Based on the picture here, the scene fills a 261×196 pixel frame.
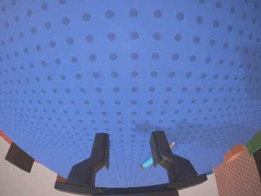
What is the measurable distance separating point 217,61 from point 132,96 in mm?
72

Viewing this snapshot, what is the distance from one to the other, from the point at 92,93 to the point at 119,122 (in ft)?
0.133

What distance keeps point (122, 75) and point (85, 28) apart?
39mm

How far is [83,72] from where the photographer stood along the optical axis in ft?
0.267

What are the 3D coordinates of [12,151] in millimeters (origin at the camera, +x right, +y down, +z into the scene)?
(-1473, 702, 976)

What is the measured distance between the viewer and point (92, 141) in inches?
5.79

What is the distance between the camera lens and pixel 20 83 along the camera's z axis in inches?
3.34

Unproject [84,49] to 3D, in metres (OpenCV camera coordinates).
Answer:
(-0.028, -0.030, 0.070)

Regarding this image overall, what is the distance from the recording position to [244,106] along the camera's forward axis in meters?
0.110

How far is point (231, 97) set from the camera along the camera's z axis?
0.326 feet

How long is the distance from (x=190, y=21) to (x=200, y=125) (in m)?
0.112

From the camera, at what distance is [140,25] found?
61 mm

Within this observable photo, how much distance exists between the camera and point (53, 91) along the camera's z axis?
9.2cm

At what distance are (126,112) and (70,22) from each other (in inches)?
3.23

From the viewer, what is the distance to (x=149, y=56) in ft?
0.244

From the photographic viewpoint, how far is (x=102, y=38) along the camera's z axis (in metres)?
0.066

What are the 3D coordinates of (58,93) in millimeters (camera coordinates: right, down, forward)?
(-60, -3, 94)
